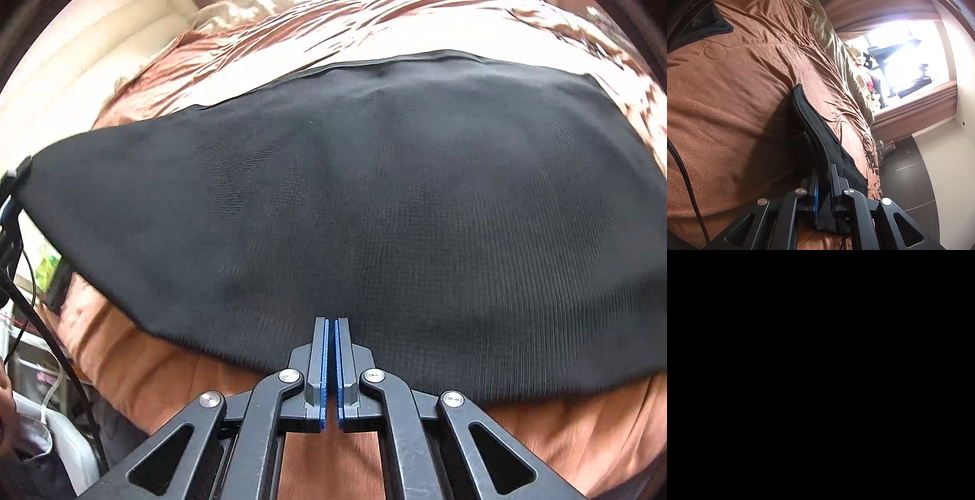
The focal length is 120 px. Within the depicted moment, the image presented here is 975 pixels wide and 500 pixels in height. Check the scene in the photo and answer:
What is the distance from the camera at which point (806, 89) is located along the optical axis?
410 millimetres

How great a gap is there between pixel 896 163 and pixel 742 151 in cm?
209.8

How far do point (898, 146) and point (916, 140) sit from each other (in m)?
0.357

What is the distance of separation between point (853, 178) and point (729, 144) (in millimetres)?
435

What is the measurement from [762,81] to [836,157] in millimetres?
301

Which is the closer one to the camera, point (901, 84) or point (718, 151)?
point (718, 151)

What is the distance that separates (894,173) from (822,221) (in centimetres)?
185.4

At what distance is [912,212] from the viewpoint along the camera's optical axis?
96.7 cm

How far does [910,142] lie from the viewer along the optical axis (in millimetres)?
1737

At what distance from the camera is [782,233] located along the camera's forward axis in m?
0.038

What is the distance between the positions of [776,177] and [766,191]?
3.1cm

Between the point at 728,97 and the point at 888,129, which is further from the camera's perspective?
the point at 888,129

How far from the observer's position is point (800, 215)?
5.9 cm

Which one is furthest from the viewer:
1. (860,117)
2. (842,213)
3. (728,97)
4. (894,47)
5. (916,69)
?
(916,69)

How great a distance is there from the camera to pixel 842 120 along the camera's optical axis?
621mm

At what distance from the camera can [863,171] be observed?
63.3 centimetres

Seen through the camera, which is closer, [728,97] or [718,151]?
[718,151]

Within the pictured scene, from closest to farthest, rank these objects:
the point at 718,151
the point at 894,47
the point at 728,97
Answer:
the point at 718,151 < the point at 728,97 < the point at 894,47

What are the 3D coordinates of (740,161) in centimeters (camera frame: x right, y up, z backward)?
(-10.6, -4.6, -13.2)

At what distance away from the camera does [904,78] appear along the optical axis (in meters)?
1.733

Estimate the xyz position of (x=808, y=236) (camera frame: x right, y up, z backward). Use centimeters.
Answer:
(-2.5, -20.3, -15.6)

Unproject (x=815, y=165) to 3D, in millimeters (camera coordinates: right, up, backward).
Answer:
(-5, -37, -110)

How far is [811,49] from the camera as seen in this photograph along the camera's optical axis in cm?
58.4
